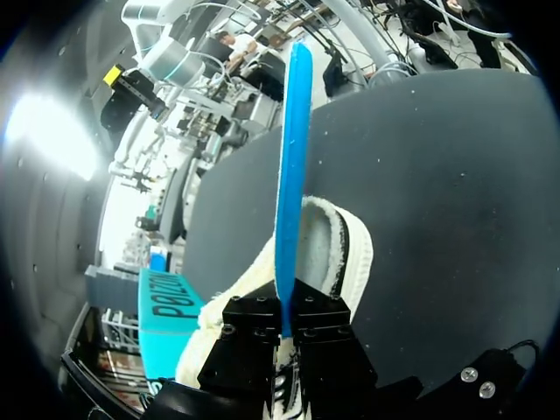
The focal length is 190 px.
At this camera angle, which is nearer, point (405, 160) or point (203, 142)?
point (405, 160)

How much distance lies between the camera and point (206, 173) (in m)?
0.619

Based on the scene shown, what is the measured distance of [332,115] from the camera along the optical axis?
22.1cm

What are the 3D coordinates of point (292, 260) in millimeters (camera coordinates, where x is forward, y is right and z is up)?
(80, 3, -20)

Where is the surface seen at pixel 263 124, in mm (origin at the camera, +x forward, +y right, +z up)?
(1785, -227, 961)

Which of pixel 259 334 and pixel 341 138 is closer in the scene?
pixel 259 334

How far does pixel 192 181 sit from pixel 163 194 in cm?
250.1

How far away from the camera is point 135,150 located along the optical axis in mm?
1321

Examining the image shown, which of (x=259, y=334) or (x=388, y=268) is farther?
(x=388, y=268)

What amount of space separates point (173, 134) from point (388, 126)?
3804mm

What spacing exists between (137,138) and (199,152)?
0.933m

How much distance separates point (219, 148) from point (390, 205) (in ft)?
10.874

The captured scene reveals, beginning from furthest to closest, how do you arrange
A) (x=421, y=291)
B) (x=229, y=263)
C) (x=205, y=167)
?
(x=205, y=167) → (x=229, y=263) → (x=421, y=291)

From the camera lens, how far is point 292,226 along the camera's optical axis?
76mm

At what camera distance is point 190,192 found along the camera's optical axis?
1.145 meters

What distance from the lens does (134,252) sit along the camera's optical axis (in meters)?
3.807

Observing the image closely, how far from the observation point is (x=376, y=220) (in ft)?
0.483

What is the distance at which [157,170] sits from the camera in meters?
3.600

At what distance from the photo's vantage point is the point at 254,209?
0.969 feet

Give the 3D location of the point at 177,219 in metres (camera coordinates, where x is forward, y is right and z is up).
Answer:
(1.065, -0.707, -0.025)

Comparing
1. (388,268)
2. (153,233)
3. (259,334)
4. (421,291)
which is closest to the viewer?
(259,334)

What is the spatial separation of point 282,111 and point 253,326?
7.186 ft

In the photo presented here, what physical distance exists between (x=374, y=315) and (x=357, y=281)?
44mm
